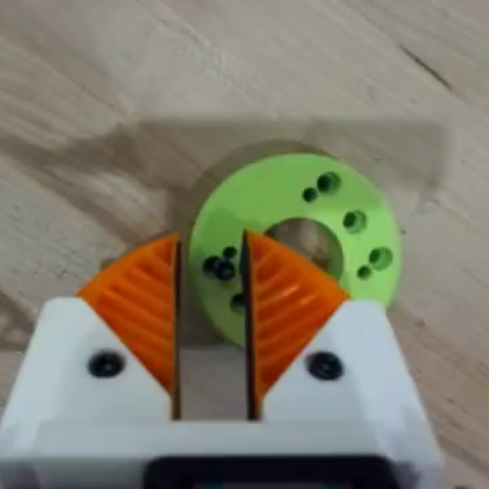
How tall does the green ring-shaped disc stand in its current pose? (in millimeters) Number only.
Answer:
43
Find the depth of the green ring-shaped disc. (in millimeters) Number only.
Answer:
176
